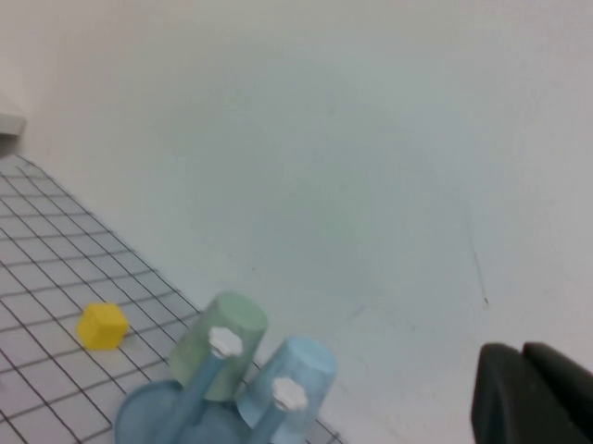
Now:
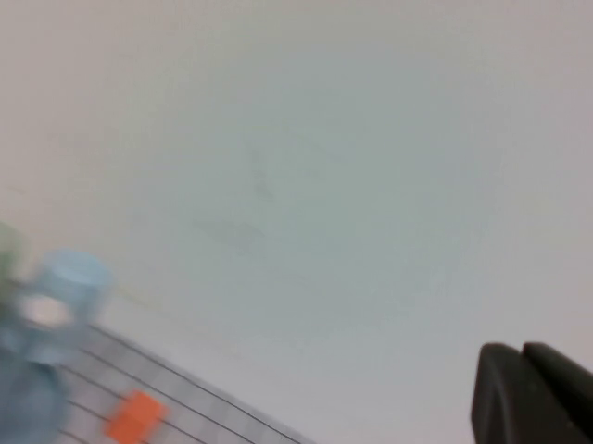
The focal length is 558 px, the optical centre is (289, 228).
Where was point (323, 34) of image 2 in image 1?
[582, 159]
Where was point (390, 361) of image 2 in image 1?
out of view
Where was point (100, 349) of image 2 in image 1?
[314, 436]
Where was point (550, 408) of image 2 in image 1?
on the gripper
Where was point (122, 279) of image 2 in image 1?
[342, 371]
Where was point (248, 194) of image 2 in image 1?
[480, 309]
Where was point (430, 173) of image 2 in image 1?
out of view
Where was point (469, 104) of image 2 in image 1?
out of view
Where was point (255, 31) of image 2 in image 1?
[507, 153]
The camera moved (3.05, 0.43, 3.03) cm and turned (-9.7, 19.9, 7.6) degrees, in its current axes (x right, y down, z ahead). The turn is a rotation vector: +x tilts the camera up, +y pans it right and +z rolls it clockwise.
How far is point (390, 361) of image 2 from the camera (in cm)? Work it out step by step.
Match in image 1: out of view, so can't triangulate
Depth by eye ~ 59.6 cm
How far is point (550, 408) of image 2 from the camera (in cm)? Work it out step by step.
Match in image 1: it moves with the camera, so can't triangulate
Depth by eye ~ 8.6 cm
